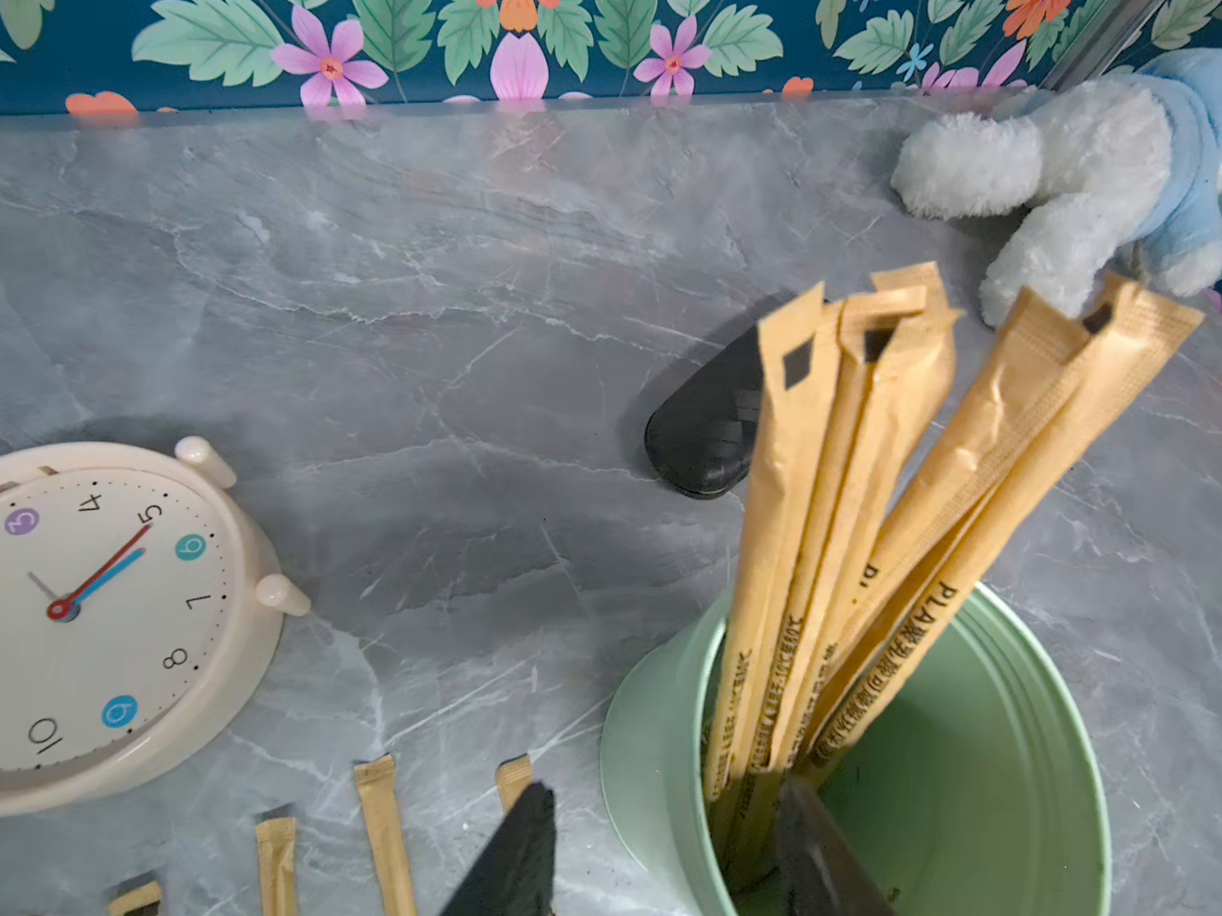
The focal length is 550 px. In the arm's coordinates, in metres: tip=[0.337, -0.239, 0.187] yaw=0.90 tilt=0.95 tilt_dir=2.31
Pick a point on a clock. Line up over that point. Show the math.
Clock: pixel (102, 592)
Going straight down, the gripper lands at: (587, 796)
Gap right in the picture: about -0.189 m
Gap up in the picture: about 0.064 m
Picture right, in the arm's axes = (cos(yaw), sin(yaw)) = (cos(0.90), sin(0.90)) = (0.622, 0.783)
Picture up, in the arm's axes = (-sin(yaw), cos(yaw)) = (-0.783, 0.622)
Move = gap right * picture right + gap up * picture up = -0.189 * (0.622, 0.783) + 0.064 * (-0.783, 0.622) = (-0.168, -0.108) m
Target = tip + move = (0.337, -0.239) + (-0.168, -0.108) = (0.169, -0.347) m
Length of the move = sqrt((-0.168)^2 + (-0.108)^2) = 0.200 m
Lined up to begin with (within 0.02 m)? 0.200 >= 0.02, so no
